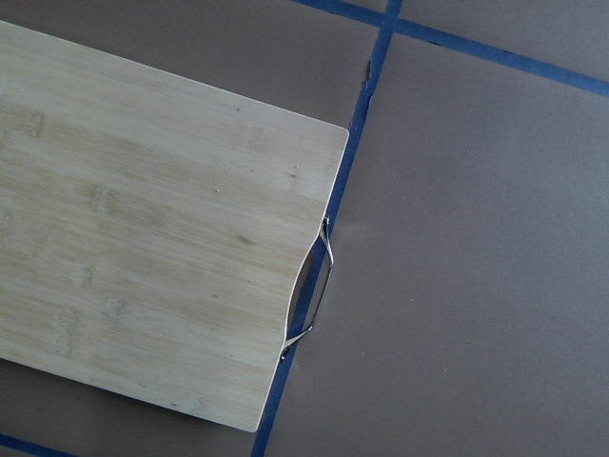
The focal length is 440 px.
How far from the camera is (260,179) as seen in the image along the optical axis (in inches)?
12.85

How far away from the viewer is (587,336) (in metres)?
0.347

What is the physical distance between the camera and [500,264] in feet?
1.122

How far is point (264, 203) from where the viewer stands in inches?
12.90

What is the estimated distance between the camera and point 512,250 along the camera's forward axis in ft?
1.119

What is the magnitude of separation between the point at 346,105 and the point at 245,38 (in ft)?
0.295

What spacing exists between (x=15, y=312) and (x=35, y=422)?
0.092 meters

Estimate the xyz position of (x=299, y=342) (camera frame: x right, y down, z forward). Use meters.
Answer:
(-0.005, 0.091, 0.346)

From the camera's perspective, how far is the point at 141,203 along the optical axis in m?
0.328

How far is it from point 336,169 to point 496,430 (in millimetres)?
245

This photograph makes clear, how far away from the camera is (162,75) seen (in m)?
0.322

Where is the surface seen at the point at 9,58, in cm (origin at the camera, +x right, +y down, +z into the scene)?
(-21.8, -12.4, 32.1)

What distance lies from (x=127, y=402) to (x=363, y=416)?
0.617 ft

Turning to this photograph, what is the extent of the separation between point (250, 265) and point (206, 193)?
0.205 ft

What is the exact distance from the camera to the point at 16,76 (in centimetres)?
32.2

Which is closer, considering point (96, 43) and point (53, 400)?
point (96, 43)

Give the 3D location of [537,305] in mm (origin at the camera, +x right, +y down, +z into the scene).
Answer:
(181, 61, 345)

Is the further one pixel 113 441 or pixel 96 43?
pixel 113 441

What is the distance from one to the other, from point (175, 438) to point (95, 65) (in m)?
0.293

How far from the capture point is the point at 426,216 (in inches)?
13.33

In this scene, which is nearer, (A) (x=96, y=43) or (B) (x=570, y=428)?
(A) (x=96, y=43)
